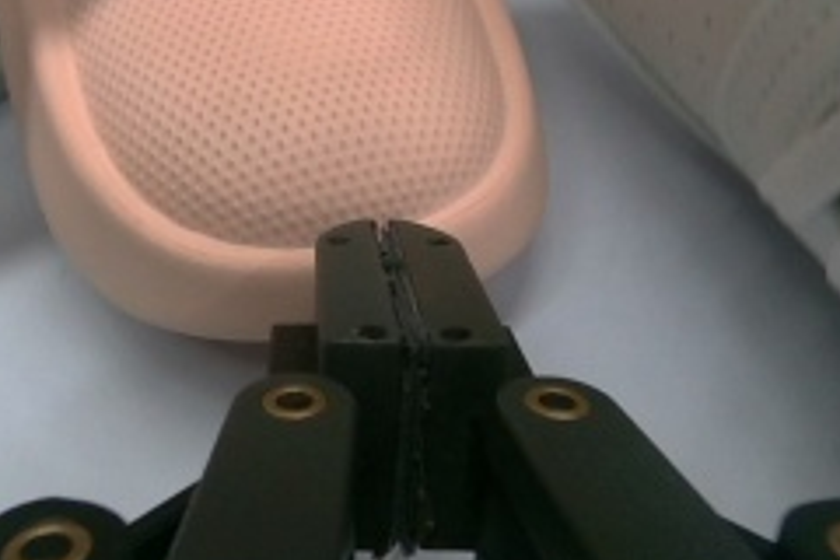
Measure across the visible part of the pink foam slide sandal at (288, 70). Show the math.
Actual size: about 8.6 cm
Edges: (26, 129), (508, 22)
Size in pixels = sqrt((508 - 26)^2 + (129 - 22)^2) = 494 px
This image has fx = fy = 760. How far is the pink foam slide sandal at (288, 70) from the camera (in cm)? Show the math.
Distance = focal length * actual size / size in pixels = 760 * 8.6 / 494 = 13.2 cm
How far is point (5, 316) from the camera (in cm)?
13.6
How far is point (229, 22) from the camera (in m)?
0.128
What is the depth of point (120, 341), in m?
0.134
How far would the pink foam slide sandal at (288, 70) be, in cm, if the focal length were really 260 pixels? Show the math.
Distance = focal length * actual size / size in pixels = 260 * 8.6 / 494 = 4.5 cm
